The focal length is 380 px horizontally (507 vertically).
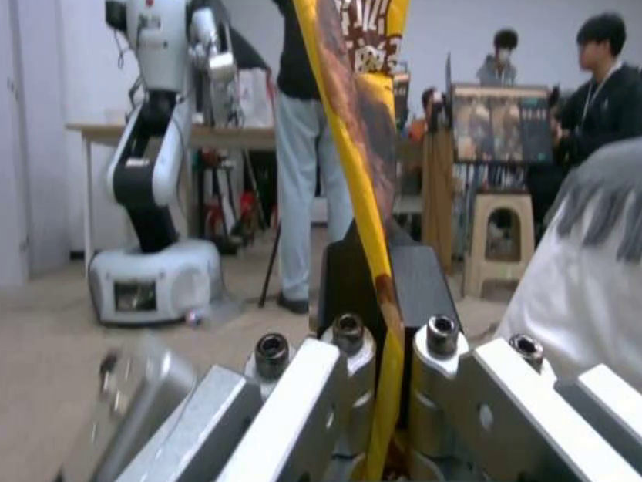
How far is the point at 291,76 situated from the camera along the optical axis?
4.905 ft

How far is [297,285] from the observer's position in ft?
5.544

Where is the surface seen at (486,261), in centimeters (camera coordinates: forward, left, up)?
(176.0, -79.6, -7.5)

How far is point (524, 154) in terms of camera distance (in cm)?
171.3

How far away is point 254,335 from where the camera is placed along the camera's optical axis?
1.541m

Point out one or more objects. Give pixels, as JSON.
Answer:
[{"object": "wrapper", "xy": [360, 111]}]

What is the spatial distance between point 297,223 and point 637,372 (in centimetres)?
127.1

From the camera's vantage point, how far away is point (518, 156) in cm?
171.4

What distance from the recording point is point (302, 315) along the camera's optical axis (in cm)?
173.9

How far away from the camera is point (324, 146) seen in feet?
5.228

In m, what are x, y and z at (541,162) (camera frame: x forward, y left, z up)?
(1.715, -1.045, 0.280)

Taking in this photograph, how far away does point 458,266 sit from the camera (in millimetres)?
2295

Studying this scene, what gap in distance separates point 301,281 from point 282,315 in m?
0.157
